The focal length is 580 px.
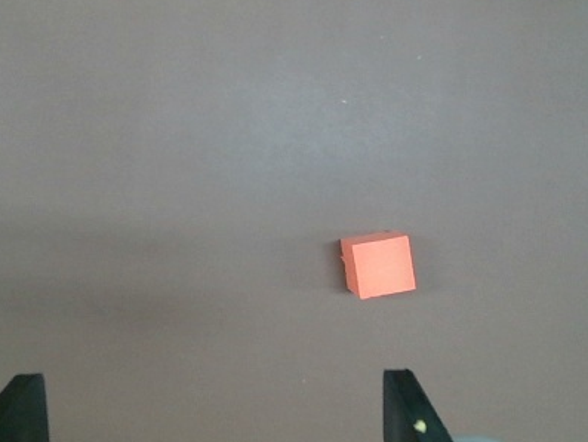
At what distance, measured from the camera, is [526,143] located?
69.5 centimetres

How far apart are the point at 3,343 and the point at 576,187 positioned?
696 mm

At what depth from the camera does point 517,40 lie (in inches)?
26.83

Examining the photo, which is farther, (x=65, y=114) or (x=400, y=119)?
(x=400, y=119)

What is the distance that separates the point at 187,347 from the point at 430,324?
11.29 inches

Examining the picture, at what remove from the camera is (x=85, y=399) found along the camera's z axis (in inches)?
26.03

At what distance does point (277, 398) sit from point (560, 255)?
37.7 cm

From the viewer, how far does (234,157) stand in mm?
655

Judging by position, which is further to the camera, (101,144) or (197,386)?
(197,386)

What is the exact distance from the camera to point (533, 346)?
720mm

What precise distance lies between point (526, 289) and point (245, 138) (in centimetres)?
38.1

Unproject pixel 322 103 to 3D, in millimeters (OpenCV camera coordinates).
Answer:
(32, -137, 661)

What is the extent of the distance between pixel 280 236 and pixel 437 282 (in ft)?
0.638

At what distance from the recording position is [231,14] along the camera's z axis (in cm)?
63.8

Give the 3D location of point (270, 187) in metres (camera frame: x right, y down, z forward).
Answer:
(-0.028, -0.039, 0.664)

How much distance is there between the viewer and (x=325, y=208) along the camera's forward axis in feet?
2.210

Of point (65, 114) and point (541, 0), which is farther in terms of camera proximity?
point (541, 0)

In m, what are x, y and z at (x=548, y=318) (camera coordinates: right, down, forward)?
(0.304, 0.115, 0.719)

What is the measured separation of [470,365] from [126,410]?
0.407 meters

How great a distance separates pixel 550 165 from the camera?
2.298ft

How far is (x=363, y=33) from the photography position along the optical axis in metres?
0.659
